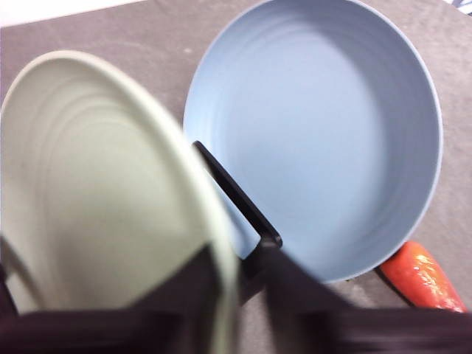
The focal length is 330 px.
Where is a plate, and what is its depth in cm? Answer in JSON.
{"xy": [312, 101], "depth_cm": 24.8}
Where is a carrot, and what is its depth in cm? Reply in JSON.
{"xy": [411, 269], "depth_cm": 27.8}
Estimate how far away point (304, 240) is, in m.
0.255
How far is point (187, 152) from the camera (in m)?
0.153
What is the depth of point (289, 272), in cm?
9.7
